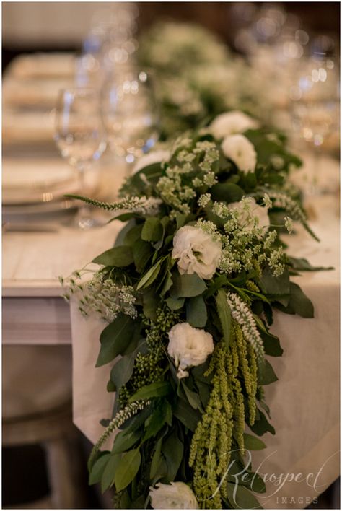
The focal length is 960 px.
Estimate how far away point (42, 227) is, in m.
1.610
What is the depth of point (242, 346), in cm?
120.3
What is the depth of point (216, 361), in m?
1.216
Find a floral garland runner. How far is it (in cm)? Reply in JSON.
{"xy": [195, 317], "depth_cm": 120.2}
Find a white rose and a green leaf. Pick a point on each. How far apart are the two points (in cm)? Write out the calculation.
White rose: pixel (196, 252), depth ≈ 122.2 cm
Green leaf: pixel (224, 315), depth ≈ 118.3 cm
Offset in the image plane ≈ 8.5 cm
Depth offset = 122.2 - 118.3 = 3.9 cm
Total distance = √(offset in the image plane² + depth offset²) = √(8.5² + 3.9²) = 9.4 cm
